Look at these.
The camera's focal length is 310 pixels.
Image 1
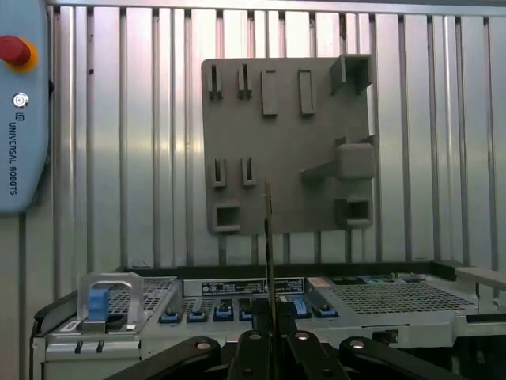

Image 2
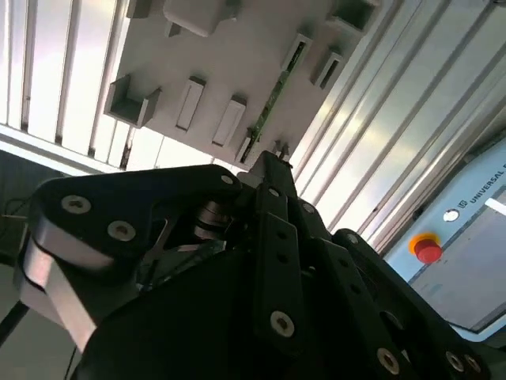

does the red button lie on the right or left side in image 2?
Right

